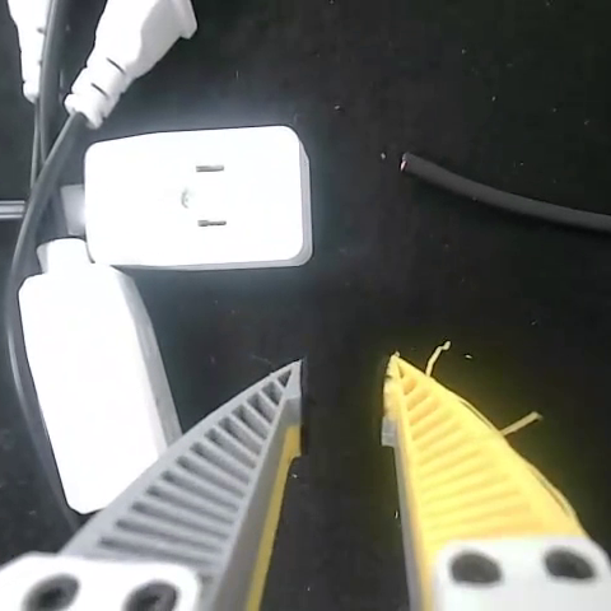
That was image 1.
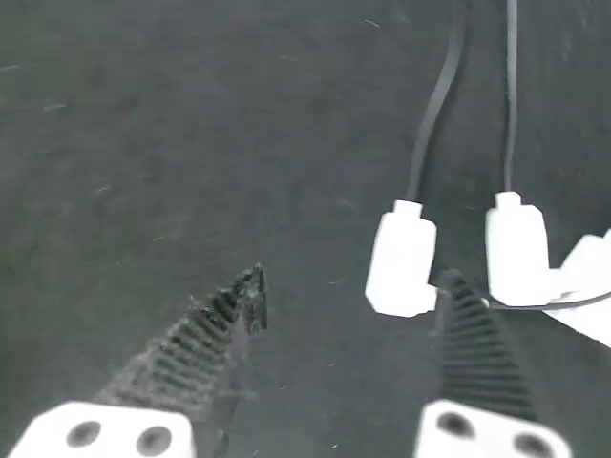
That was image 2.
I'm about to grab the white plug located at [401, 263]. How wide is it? 0.031 metres
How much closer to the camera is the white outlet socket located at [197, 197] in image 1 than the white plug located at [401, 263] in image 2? 0.087 metres
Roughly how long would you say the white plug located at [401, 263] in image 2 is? 0.060 metres
